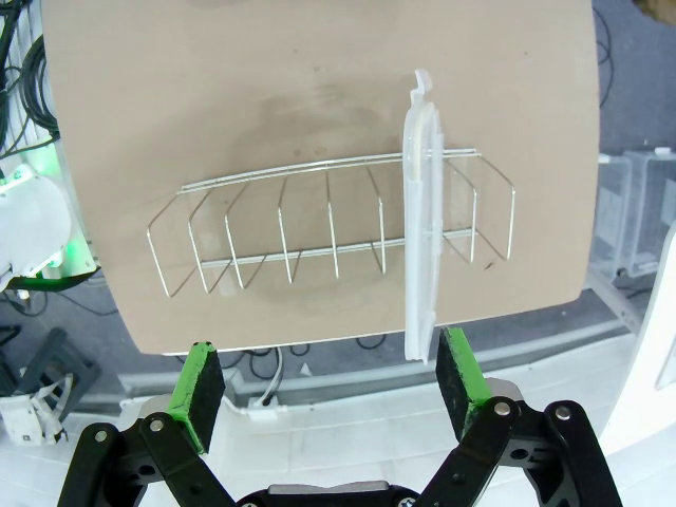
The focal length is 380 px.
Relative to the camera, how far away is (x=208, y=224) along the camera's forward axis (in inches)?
15.23

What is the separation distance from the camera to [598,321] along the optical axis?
1584 mm

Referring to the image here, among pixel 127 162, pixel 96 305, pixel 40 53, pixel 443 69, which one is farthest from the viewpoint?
pixel 96 305

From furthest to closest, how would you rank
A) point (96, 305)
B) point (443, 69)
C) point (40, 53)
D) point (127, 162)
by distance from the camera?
point (96, 305) → point (40, 53) → point (127, 162) → point (443, 69)

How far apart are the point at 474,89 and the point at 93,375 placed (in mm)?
1969

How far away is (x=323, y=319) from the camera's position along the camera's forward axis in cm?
44.3

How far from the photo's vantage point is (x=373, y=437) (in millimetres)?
1412

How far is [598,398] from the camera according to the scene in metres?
1.29

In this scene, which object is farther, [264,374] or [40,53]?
[264,374]

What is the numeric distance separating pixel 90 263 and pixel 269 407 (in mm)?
1214

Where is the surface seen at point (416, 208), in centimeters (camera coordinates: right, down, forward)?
(4.4, -3.0, 21.3)

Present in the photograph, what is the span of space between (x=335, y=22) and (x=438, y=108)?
12.7cm

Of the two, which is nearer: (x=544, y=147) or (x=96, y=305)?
(x=544, y=147)

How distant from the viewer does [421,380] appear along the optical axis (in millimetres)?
1634

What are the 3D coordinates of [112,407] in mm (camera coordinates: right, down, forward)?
(-1223, 792, 1739)

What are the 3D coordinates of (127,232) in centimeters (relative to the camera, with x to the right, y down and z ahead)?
(-23.6, -3.2, 38.7)

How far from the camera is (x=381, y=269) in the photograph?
41.6cm

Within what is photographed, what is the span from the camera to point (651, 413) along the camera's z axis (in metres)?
0.59

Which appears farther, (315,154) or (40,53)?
(40,53)

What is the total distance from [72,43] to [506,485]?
60.78 inches

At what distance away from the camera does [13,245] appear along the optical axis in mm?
391

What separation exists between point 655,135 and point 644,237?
17.32 inches

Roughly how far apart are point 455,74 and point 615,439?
807 mm
